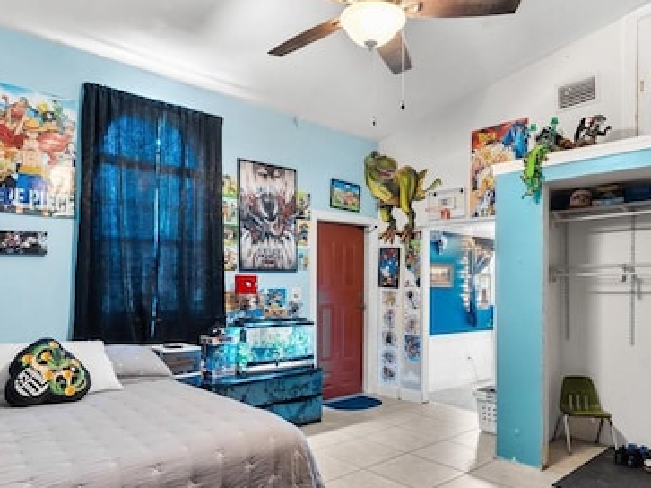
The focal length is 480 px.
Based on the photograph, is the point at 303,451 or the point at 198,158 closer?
the point at 303,451

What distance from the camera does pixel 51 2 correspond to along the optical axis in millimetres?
2874

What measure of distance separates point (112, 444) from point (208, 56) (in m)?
2.83

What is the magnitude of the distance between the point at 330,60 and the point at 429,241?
2.08 m

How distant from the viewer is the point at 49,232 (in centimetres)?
317

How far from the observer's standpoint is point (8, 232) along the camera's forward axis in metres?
2.98

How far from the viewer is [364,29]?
218cm

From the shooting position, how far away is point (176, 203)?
3.79 metres

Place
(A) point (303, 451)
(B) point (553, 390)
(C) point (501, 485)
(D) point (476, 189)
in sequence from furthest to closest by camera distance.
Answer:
(D) point (476, 189)
(B) point (553, 390)
(C) point (501, 485)
(A) point (303, 451)

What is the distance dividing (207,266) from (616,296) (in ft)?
10.6

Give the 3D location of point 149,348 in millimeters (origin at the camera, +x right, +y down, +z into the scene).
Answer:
(-1232, 740, 3238)

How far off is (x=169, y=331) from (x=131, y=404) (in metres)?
1.35

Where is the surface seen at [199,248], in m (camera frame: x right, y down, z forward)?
(-1.04, 0.05, 3.89)

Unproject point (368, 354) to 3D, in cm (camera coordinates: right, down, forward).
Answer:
(48, 126, 532)

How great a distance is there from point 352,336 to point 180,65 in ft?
10.4

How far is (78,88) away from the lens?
3379 millimetres

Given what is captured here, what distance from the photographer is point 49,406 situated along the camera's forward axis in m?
2.33

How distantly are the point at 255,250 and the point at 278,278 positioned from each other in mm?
372

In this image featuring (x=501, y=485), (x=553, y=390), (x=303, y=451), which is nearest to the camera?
(x=303, y=451)

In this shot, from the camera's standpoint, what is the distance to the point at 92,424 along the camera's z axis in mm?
2010

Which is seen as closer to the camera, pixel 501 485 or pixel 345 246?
pixel 501 485

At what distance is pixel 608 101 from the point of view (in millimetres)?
3775

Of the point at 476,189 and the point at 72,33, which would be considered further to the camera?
the point at 476,189
